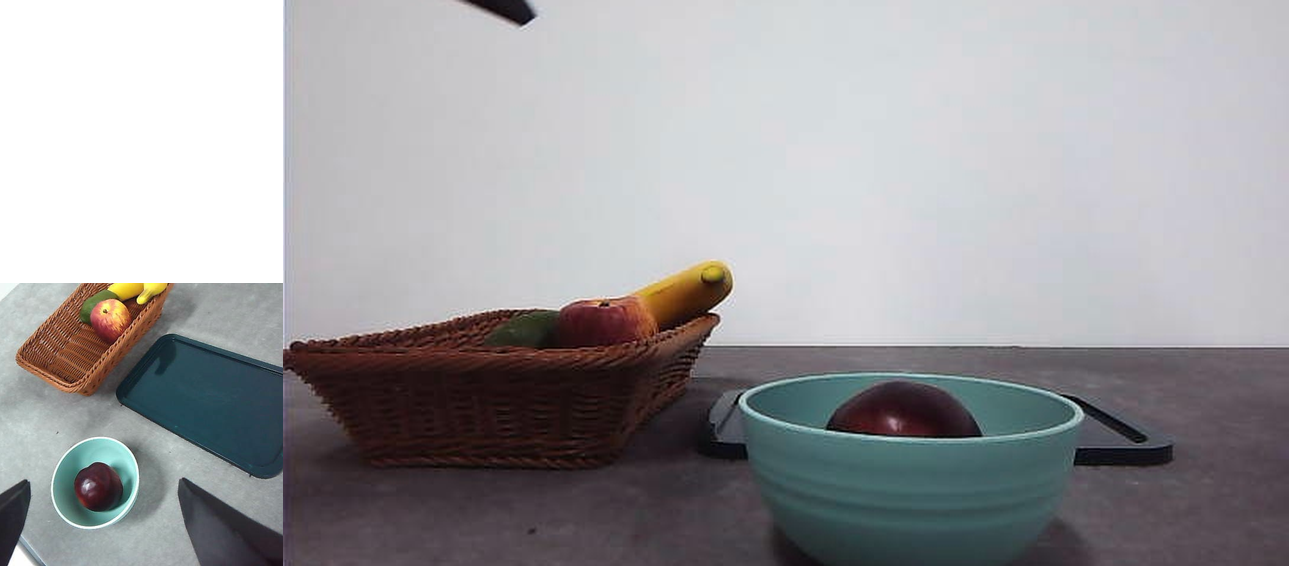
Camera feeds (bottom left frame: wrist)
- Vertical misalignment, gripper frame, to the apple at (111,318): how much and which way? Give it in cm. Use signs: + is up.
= 7.5
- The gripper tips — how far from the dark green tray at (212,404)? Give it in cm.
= 31.9
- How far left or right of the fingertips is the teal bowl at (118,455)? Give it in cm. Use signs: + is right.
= 2.0
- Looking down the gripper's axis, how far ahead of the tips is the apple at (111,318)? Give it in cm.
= 38.8
